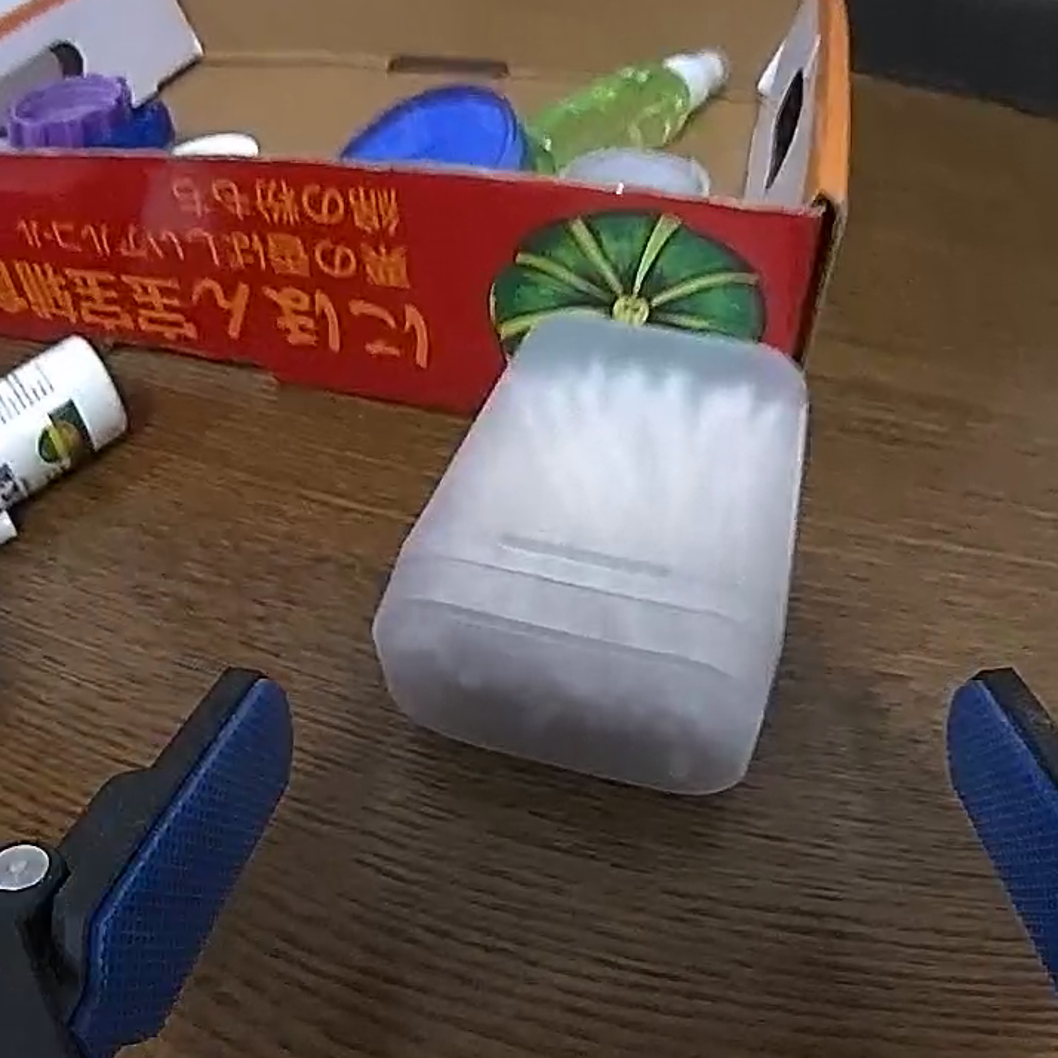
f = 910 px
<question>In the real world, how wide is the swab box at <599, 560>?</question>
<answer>6.4 cm</answer>
